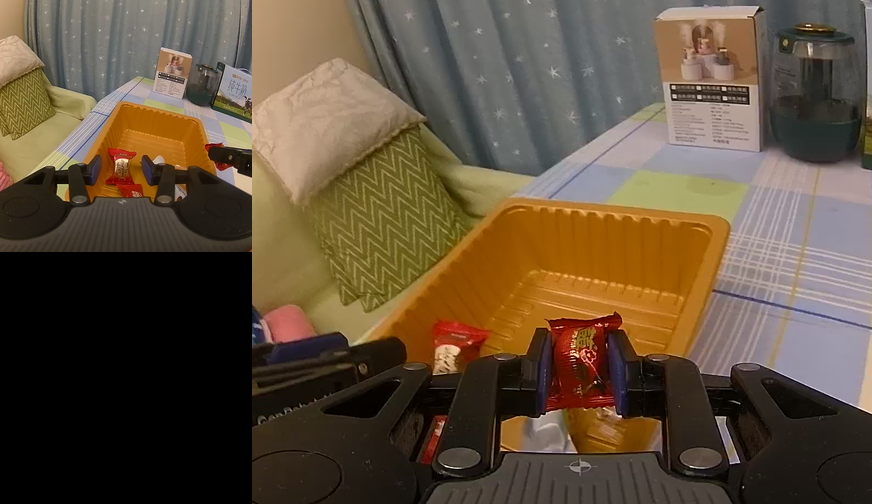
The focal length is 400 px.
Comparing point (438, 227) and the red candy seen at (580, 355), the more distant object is point (438, 227).
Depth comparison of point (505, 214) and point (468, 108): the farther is point (468, 108).
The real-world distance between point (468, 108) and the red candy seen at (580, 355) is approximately 122 centimetres.
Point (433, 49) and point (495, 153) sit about 38 centimetres from each other.
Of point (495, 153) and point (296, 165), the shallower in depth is point (296, 165).
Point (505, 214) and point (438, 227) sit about 74 centimetres from each other.
